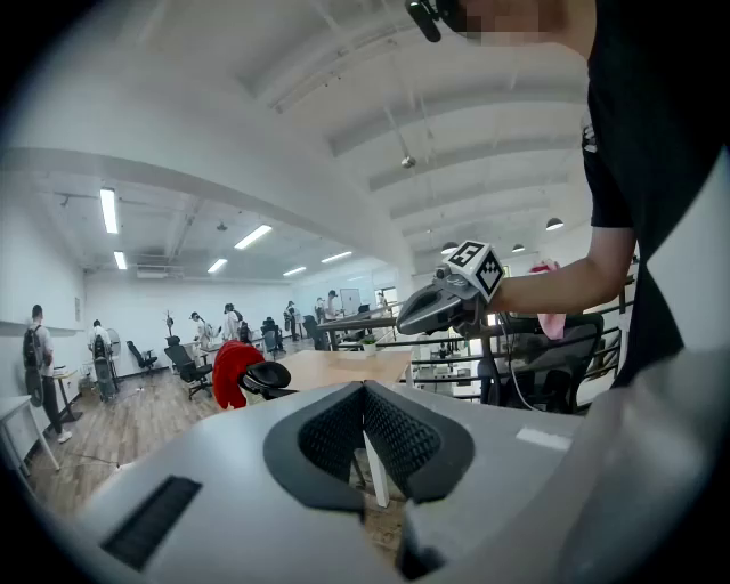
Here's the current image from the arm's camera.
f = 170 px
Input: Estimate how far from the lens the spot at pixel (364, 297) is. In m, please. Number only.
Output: 6.408
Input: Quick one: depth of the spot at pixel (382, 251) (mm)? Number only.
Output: 3961
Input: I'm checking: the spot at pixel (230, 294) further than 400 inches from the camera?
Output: No
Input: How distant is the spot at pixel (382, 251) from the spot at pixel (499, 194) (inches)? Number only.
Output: 151.9
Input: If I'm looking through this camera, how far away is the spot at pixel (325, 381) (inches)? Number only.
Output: 39.9
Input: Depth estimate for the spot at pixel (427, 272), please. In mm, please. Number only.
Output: 6832
